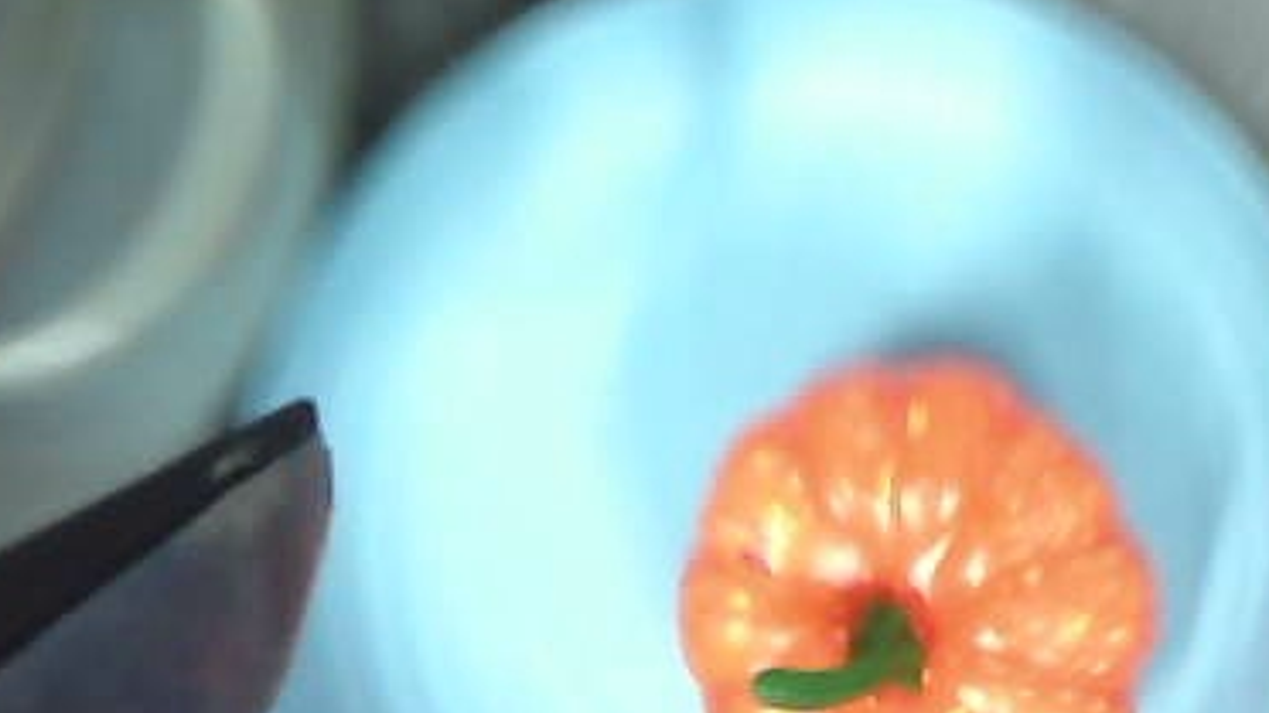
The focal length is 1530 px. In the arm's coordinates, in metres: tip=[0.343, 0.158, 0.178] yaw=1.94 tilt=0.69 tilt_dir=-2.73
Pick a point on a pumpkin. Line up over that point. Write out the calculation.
Pumpkin: pixel (912, 643)
Where the gripper would land: (871, 533)
Gap right in the image ≈ 0.006 m
Gap up in the image ≈ -0.015 m
Image right, in the arm's axes = (cos(yaw), sin(yaw)) = (cos(1.94), sin(1.94)) = (-0.361, 0.933)
Image up, in the arm's axes = (-sin(yaw), cos(yaw)) = (-0.933, -0.361)
Move = gap right * image right + gap up * image up = 0.006 * (-0.361, 0.933) + (-0.015) * (-0.933, -0.361) = (0.012, 0.011) m
New position = tip + move = (0.343, 0.158) + (0.012, 0.011) = (0.355, 0.169) m
Distance to move = sqrt(0.012^2 + 0.011^2) = 0.016 m
Lined up before moving (within 0.02 m)? 0.016 < 0.02, so yes
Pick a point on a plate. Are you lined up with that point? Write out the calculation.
Plate: pixel (523, 462)
Where the gripper would land: (871, 533)
Gap right in the image ≈ -0.067 m
Gap up in the image ≈ 0.017 m
Image right, in the arm's axes = (cos(yaw), sin(yaw)) = (cos(1.94), sin(1.94)) = (-0.361, 0.933)
Image up, in the arm's axes = (-sin(yaw), cos(yaw)) = (-0.933, -0.361)
Move = gap right * image right + gap up * image up = -0.067 * (-0.361, 0.933) + 0.017 * (-0.933, -0.361) = (0.008, -0.069) m
New position = tip + move = (0.343, 0.158) + (0.008, -0.069) = (0.351, 0.089) m
Distance to move = sqrt(0.008^2 + (-0.069)^2) = 0.069 m
Lined up (within 0.02 m)? 0.069 >= 0.02, so no
